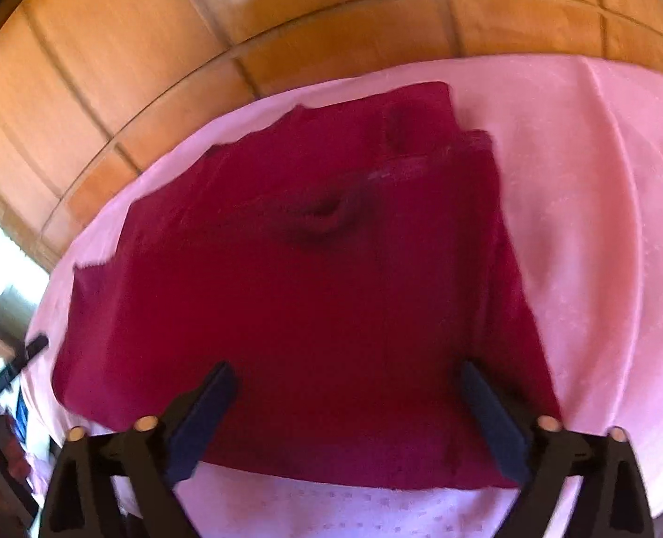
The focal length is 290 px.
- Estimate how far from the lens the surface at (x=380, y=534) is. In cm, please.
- 7.9 cm
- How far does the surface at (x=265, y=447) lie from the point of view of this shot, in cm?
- 11.0 cm
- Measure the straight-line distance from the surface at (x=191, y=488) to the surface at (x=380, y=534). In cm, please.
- 10.9 cm
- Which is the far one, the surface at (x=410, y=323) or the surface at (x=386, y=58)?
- The surface at (x=386, y=58)
